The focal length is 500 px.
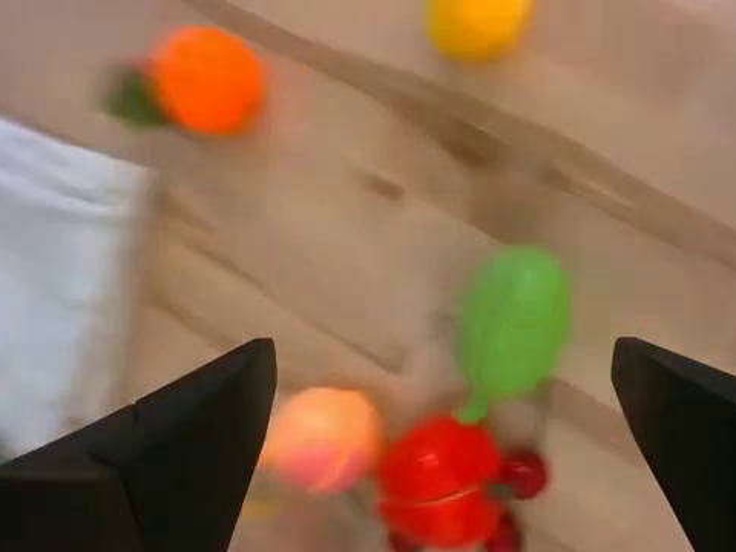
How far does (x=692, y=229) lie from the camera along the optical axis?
0.218 m

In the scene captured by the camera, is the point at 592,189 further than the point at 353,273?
No

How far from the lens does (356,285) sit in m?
0.269

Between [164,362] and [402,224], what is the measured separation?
0.546ft

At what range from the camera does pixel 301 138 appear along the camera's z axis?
10.79 inches

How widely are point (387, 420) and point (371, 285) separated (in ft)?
0.239

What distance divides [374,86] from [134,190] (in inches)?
5.67

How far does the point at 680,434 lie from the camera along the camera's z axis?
0.082 m

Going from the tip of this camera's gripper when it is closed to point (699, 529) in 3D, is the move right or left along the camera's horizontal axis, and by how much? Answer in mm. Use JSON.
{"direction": "right", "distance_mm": 35}

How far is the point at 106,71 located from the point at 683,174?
0.323 metres

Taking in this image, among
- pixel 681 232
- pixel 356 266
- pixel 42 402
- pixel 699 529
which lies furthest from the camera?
pixel 42 402

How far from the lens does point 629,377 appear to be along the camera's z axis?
98 mm

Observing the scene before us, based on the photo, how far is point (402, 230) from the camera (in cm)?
26.0

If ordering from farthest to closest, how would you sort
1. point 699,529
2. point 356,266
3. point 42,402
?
point 42,402
point 356,266
point 699,529

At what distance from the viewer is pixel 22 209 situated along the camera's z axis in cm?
28.7

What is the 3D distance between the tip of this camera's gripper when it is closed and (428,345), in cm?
15.3

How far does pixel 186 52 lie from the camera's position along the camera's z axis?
252 mm

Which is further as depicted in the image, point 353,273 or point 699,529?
point 353,273

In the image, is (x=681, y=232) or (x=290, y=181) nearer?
(x=681, y=232)

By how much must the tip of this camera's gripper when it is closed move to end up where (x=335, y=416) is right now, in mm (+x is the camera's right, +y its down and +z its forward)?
(-35, 49, 132)

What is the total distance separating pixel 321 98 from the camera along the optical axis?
26.9cm

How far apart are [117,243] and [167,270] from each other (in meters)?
0.035

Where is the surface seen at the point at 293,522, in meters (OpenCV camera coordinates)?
(-0.041, 0.140, 0.288)

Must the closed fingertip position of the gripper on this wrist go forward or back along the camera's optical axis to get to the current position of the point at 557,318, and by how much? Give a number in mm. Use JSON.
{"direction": "forward", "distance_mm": 97}

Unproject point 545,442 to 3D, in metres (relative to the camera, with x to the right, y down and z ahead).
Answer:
(0.089, 0.083, 0.243)

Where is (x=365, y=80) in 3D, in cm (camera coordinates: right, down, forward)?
(-0.1, -10.2, 26.1)
